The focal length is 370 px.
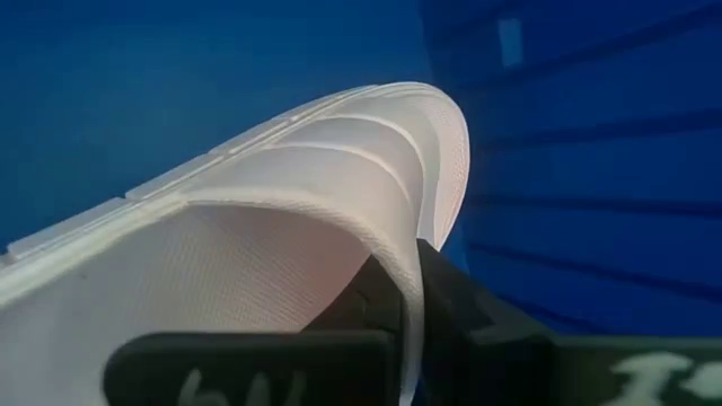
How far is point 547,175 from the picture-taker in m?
0.169

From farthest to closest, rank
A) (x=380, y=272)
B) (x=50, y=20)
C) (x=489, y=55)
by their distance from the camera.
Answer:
(x=489, y=55)
(x=50, y=20)
(x=380, y=272)

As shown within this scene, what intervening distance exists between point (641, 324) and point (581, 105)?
0.312ft

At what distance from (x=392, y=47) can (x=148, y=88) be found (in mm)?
117

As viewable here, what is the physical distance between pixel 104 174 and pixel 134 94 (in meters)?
0.032

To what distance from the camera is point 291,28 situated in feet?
0.537

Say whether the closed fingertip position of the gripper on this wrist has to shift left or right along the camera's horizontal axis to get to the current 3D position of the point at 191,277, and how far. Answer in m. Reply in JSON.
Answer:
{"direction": "left", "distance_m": 0.071}

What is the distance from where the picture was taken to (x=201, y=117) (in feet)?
0.485

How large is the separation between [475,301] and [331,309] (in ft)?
0.089

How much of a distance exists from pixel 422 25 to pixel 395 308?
0.178m

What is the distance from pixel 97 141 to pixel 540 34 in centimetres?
18.1

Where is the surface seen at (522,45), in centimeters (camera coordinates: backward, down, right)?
(-16.1, -7.0, 7.3)

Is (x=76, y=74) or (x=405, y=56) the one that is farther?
(x=405, y=56)

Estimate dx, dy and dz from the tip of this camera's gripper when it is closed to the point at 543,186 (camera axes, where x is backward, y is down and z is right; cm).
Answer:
(-6.4, -2.6, 7.7)

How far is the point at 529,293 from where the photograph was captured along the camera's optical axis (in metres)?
0.196

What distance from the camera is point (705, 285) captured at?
12.8 centimetres

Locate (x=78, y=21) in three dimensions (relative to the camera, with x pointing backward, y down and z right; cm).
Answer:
(-12.7, -6.4, -10.0)

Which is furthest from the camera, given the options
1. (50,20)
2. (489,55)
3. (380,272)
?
(489,55)

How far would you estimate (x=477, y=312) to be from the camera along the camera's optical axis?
0.064 meters

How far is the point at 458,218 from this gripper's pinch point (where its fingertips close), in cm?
12.6

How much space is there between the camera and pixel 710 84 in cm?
11.4

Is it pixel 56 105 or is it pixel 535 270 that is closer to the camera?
pixel 56 105

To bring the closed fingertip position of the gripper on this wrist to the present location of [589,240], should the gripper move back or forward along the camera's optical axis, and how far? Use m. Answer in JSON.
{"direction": "forward", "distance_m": 0.052}

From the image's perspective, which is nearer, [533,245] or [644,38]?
[644,38]

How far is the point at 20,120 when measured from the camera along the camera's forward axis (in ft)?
0.399

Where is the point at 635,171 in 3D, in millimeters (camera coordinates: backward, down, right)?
(-138, -12, 106)

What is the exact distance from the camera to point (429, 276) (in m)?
0.080
